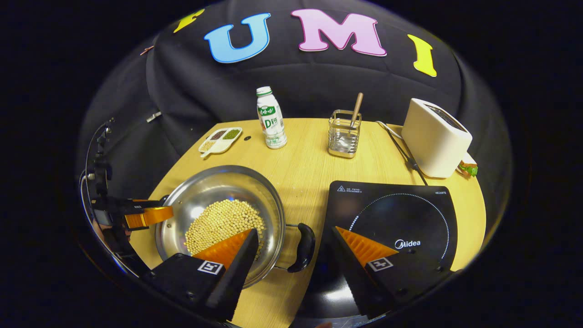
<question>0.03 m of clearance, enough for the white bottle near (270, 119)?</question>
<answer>No.</answer>
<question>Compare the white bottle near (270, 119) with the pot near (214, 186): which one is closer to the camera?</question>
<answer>The pot.</answer>
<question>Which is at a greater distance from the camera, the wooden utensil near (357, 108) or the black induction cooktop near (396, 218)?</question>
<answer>The wooden utensil.</answer>
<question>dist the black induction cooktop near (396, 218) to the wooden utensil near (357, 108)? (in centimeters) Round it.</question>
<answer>Roughly 33 cm.</answer>
